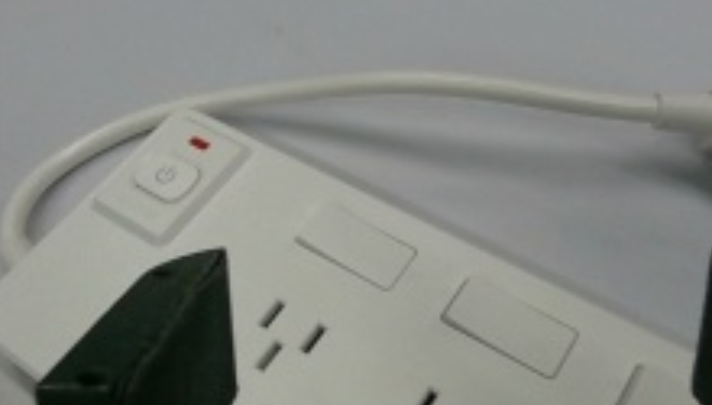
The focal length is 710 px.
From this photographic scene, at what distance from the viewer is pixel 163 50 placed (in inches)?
10.82

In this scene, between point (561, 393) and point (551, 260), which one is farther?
point (551, 260)

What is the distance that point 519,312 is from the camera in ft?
0.54

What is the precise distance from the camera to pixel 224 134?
21.1 cm

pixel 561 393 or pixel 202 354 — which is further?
pixel 561 393

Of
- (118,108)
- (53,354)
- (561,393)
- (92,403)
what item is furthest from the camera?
(118,108)

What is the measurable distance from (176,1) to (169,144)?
105 mm

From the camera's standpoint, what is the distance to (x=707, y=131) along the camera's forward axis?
195 millimetres

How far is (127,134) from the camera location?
0.810ft

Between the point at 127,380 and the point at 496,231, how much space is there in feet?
0.50

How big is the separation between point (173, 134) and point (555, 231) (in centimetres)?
11.6

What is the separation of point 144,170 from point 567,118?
0.437 ft

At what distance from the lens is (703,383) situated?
0.10 m

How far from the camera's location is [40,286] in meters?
0.19

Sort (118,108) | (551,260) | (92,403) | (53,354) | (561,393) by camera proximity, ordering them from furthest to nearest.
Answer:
1. (118,108)
2. (551,260)
3. (53,354)
4. (561,393)
5. (92,403)

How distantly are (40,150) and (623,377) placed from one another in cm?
20.4

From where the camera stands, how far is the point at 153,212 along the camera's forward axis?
19.4 centimetres

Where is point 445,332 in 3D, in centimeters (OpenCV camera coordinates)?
(2.1, 3.1, 16.3)

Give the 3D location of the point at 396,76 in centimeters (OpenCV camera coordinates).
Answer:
(1.2, -3.7, 21.3)

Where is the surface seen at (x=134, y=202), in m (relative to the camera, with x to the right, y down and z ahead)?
(-0.060, 0.000, 0.197)

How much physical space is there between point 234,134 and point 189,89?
5.8 centimetres

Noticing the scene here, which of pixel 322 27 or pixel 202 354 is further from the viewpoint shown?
pixel 322 27

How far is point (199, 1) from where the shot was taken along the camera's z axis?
0.29 metres
